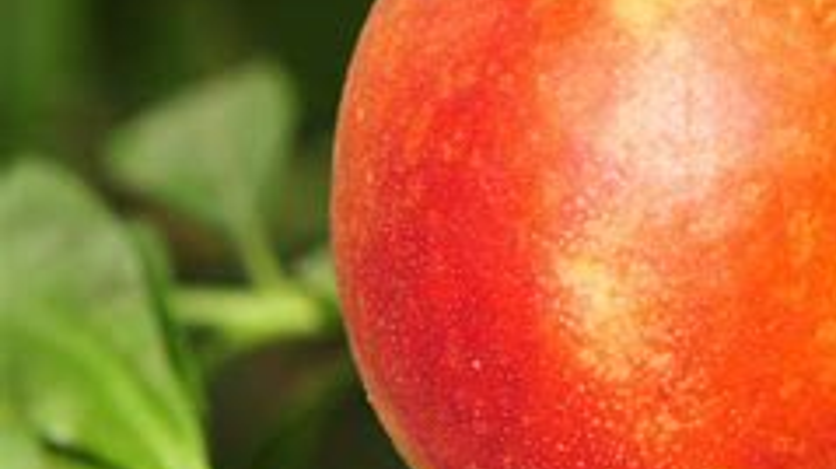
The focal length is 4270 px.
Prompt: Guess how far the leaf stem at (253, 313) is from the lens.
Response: 41.3 cm

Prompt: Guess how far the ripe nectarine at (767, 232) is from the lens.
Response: 31.7 cm

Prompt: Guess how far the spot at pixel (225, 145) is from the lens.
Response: 44.5 cm

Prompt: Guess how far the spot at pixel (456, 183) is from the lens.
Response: 32.3 cm

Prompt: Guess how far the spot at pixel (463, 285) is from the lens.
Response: 32.3 cm

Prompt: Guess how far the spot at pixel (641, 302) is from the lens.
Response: 31.8 cm

